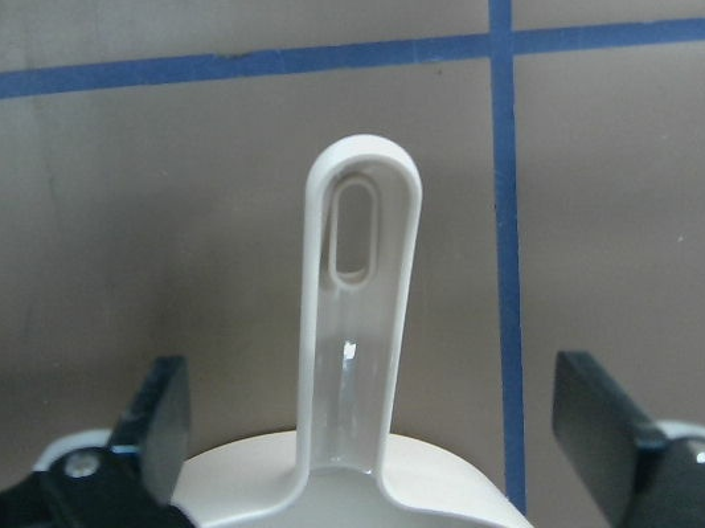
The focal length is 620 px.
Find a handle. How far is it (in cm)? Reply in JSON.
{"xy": [364, 187], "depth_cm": 26.3}
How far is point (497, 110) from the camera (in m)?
0.263
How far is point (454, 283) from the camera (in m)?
0.274
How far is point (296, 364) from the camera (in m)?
0.274
